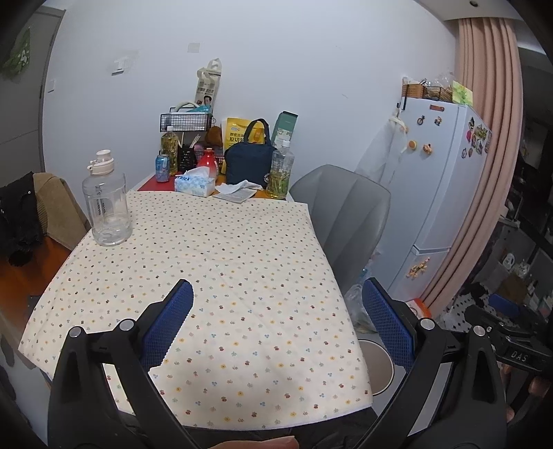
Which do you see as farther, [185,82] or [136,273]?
[185,82]

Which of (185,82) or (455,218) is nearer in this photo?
(185,82)

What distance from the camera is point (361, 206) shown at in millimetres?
818

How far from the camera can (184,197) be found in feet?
2.344

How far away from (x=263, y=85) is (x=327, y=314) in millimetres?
1119

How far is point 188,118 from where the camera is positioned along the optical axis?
0.897m

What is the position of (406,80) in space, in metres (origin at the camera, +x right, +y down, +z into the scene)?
(0.871, -0.936, 0.983)

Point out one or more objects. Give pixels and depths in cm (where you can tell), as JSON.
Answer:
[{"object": "white fridge", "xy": [438, 193], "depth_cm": 87.5}, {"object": "tissue box", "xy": [194, 183], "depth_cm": 71.9}, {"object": "blue can", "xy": [162, 168], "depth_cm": 78.4}, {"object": "clear water jug", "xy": [105, 203]}, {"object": "navy lunch bag", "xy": [250, 162], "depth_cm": 85.3}, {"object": "grey chair", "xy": [345, 217], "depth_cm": 87.7}]

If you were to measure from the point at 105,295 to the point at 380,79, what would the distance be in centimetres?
162.6

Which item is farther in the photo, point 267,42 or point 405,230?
point 405,230

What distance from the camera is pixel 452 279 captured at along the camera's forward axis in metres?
1.070

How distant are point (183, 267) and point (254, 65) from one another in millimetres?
1074

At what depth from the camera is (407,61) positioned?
94.6 cm

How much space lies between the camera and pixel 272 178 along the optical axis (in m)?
0.834

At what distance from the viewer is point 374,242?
0.709 m

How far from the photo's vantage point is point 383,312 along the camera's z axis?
84 millimetres

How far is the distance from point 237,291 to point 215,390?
20.9 cm

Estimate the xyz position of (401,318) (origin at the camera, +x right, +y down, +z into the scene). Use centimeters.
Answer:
(5.3, 4.1, 7.1)
